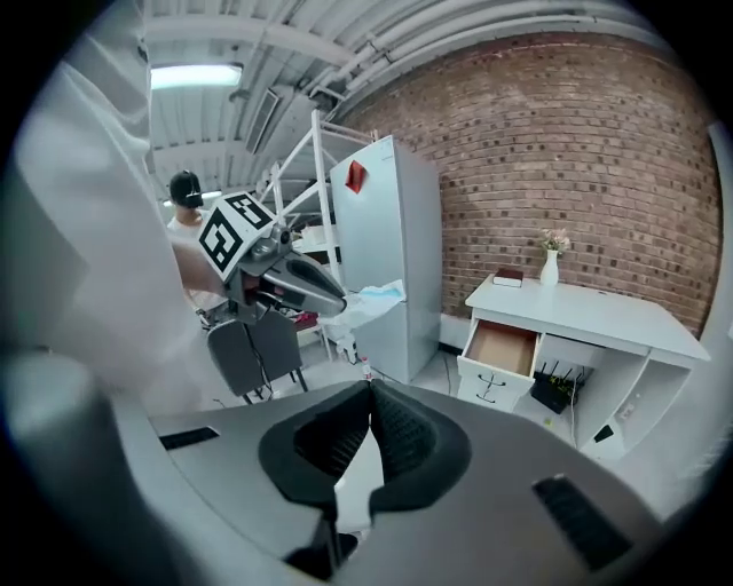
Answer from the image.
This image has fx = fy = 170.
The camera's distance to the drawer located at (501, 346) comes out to 29.9 inches.
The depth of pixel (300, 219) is 86.6 inches.
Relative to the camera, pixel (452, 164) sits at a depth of 42.6 inches.
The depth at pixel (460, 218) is 47.2 inches.
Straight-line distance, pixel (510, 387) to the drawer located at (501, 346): 9.6 inches.
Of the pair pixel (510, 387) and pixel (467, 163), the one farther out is pixel (467, 163).
